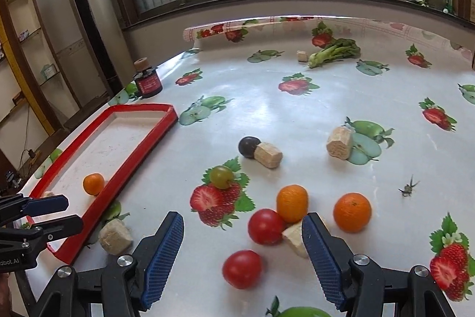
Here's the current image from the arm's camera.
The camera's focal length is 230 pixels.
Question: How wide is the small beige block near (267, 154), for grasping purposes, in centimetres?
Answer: ~3.1 centimetres.

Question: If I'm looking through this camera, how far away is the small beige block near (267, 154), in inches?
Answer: ~9.7 inches.

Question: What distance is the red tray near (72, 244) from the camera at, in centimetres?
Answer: ~19.9 centimetres.

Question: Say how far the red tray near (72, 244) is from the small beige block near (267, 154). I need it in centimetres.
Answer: ~26.1 centimetres.

